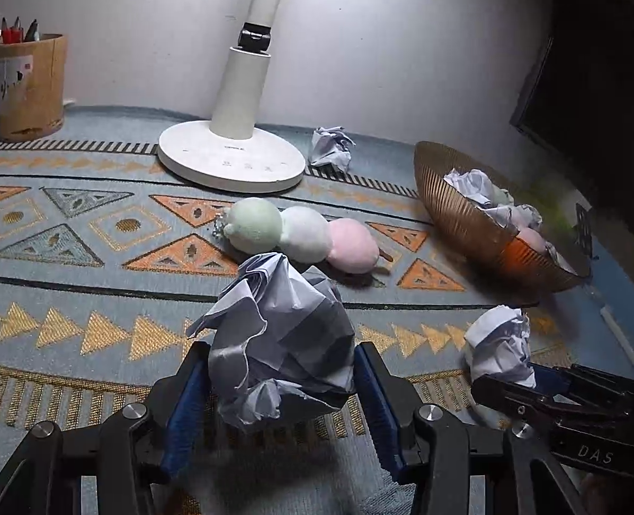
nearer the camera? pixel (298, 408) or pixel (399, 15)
Pixel (298, 408)
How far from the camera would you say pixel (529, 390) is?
Approx. 144 millimetres
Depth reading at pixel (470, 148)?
Approx. 513 millimetres
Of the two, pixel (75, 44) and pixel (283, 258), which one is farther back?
Pixel (75, 44)
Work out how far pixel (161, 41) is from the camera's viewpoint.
Approx. 298 millimetres
